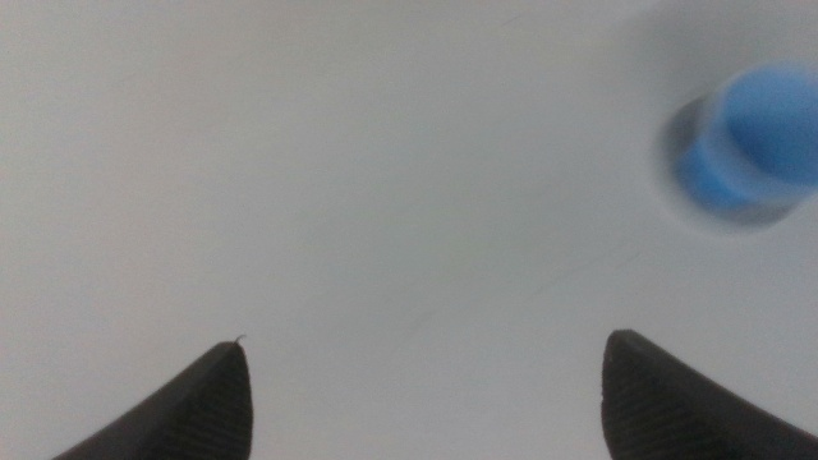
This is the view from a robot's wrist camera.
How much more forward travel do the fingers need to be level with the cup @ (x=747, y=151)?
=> roughly 227 mm
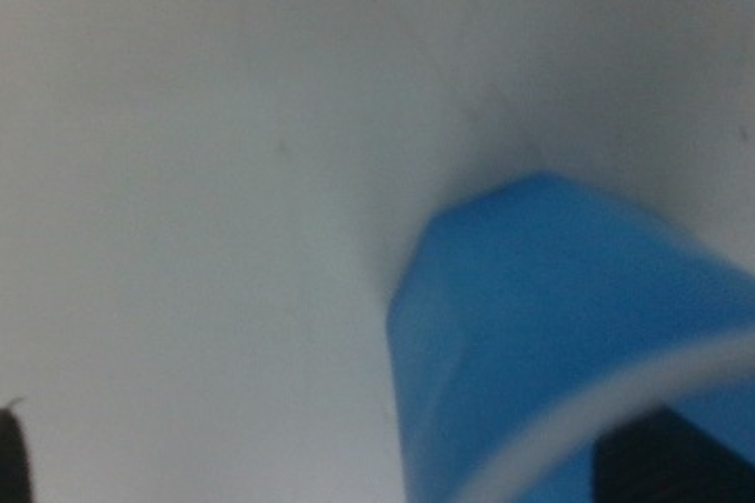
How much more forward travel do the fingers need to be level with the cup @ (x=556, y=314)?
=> roughly 32 mm
